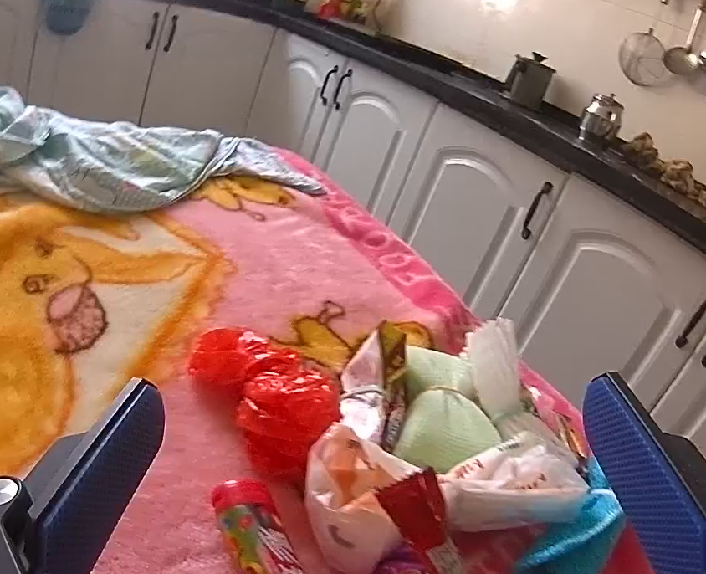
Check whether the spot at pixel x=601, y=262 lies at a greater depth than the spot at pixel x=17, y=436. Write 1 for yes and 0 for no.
1

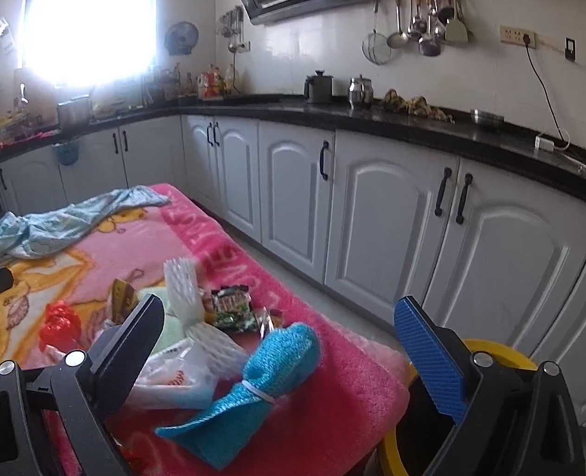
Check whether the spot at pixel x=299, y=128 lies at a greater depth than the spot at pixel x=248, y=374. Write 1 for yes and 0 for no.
1

